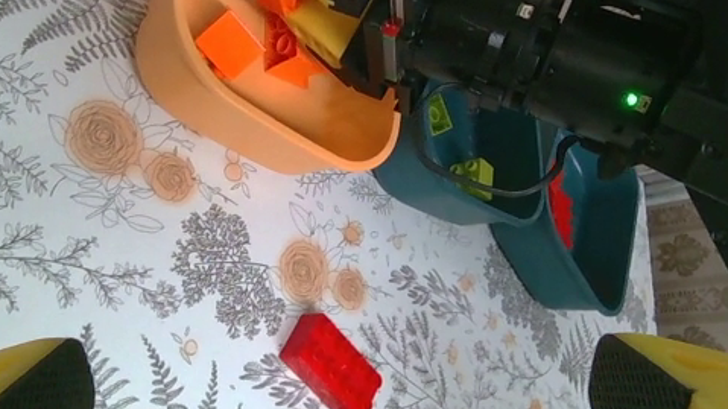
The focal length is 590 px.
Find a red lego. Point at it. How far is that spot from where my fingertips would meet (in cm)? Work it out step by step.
Where the fingertips would meet: pixel (340, 363), depth ≈ 9.4 cm
Red lego: pixel (318, 351), depth ≈ 33.6 cm
Forward = object depth - fingertip depth = 33.6 - 9.4 = 24.2 cm
Right of the fingertips ≈ -0.8 cm
Down from the fingertips ≈ 8.2 cm
Total distance = sqrt(forward^2 + right^2 + down^2) = sqrt(24.2^2 + (-0.8)^2 + 8.2^2) = 25.6 cm
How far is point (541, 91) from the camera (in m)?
0.25
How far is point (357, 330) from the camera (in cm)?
39.2
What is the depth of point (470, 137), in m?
0.55
